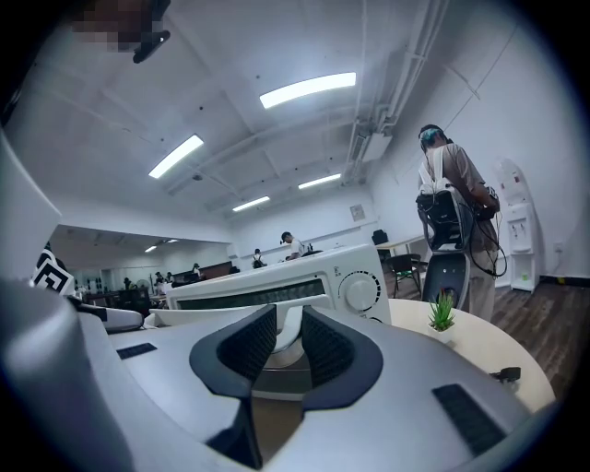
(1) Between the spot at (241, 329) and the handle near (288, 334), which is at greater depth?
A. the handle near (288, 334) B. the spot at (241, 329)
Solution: A.
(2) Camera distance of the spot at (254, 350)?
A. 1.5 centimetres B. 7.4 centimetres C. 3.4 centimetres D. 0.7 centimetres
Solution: B.
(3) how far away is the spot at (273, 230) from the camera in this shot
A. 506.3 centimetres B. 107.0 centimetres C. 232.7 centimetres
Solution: A.
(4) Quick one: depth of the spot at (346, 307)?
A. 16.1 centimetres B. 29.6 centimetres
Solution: A.
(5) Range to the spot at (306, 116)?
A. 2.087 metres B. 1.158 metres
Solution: A.
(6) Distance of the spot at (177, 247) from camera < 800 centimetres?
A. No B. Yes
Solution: B.
